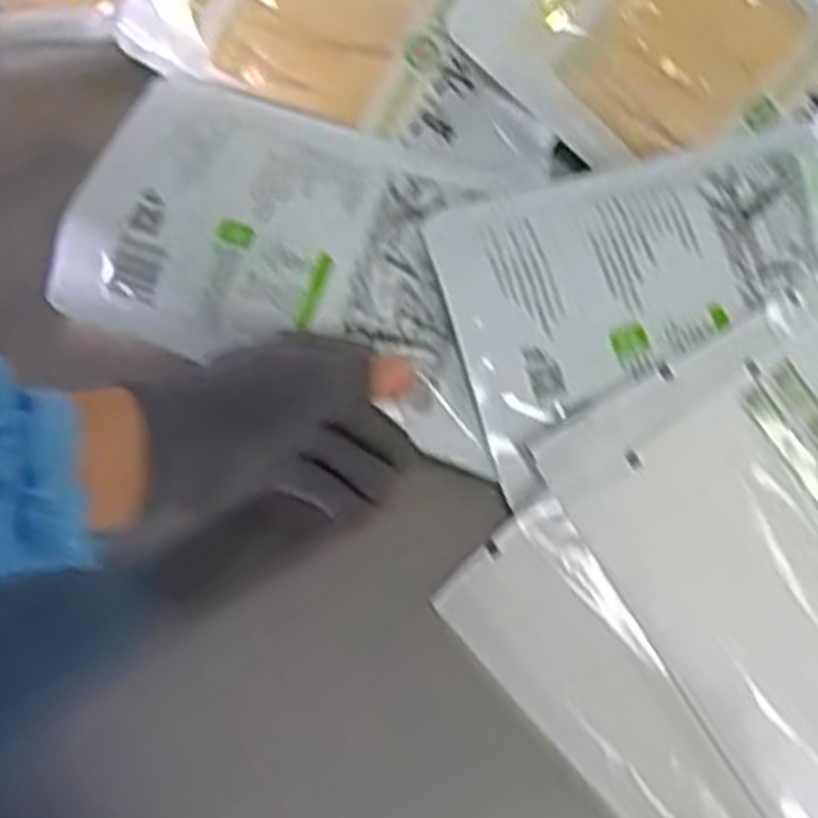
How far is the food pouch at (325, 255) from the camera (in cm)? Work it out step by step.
Edge pixels: (45, 282), (475, 407)
Real span ≈ 23.3 cm
Apparent span = √((475 - 45)² + (407 - 282)²) = 448 px
Focal length ≈ 1100 px
Depth = focal length × real span / apparent span = 1100 × 23.3 / 448 = 57.2 cm
